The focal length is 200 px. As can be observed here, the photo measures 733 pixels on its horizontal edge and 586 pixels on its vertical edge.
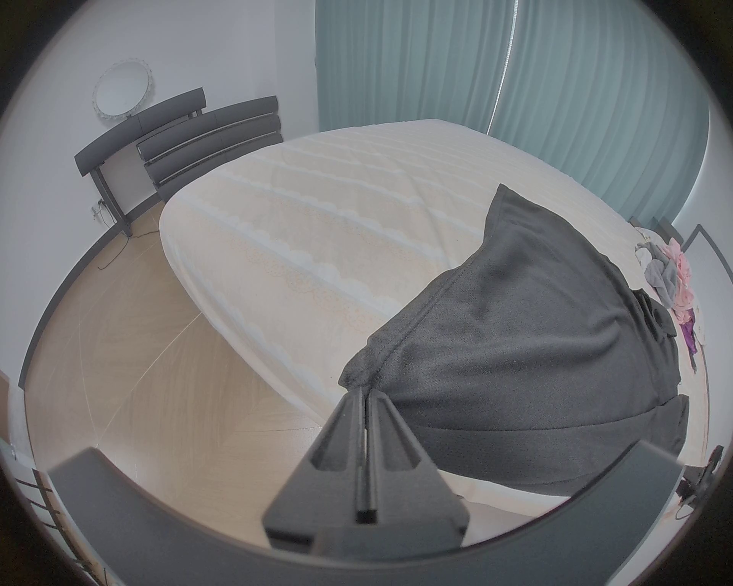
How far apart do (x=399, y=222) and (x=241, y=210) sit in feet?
0.624

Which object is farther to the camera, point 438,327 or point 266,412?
point 266,412

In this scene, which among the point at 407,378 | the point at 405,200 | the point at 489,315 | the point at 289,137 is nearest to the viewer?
the point at 407,378

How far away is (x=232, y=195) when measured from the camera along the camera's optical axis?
0.228 m

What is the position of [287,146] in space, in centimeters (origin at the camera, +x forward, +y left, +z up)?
(35.7, 17.2, 32.2)

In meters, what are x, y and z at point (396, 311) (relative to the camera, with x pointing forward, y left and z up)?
(0.141, -0.022, -0.014)

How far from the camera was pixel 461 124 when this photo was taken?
109.1cm

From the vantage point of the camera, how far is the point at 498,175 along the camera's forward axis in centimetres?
35.4

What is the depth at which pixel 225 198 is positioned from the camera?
0.740 feet

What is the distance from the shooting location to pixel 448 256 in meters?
0.177

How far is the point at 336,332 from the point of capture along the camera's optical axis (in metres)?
0.134

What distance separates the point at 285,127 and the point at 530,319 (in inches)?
89.84

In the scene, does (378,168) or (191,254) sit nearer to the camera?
(191,254)

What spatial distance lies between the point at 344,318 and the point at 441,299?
0.072m

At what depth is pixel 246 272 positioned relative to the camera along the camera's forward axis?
0.161m

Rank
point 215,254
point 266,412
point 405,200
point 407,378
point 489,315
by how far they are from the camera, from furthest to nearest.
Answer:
point 266,412, point 405,200, point 215,254, point 489,315, point 407,378

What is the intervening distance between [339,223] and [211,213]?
0.587 feet

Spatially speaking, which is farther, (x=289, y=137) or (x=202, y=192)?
(x=289, y=137)

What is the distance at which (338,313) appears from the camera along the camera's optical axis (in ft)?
0.460

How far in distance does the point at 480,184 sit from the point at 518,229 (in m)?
0.160

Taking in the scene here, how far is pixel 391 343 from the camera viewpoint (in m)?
0.119

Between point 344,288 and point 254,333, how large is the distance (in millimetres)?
84

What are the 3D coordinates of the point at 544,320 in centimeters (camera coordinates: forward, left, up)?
(12.9, -15.0, -2.3)
